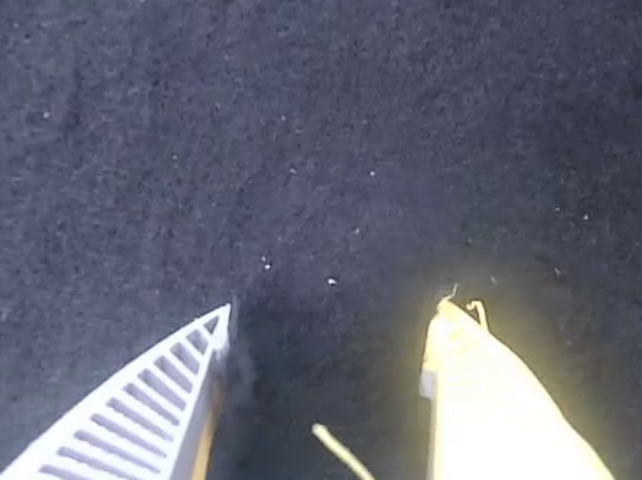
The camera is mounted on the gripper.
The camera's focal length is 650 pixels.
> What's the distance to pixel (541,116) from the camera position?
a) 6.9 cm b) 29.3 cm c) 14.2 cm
c
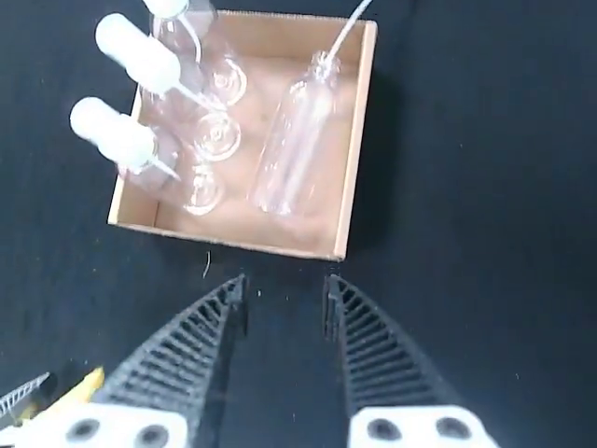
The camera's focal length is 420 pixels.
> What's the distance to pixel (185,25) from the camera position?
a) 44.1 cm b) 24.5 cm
b
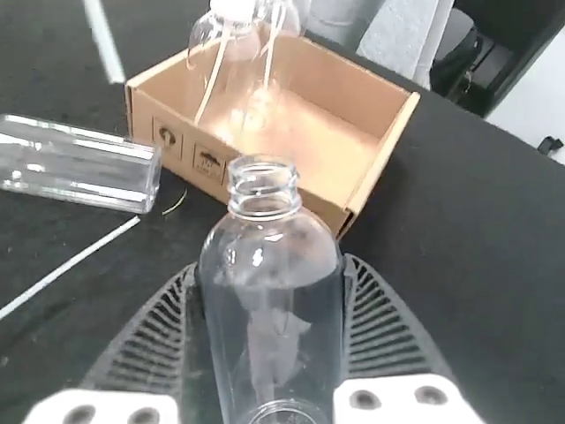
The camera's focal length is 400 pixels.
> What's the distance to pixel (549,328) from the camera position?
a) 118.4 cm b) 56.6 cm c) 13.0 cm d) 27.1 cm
d
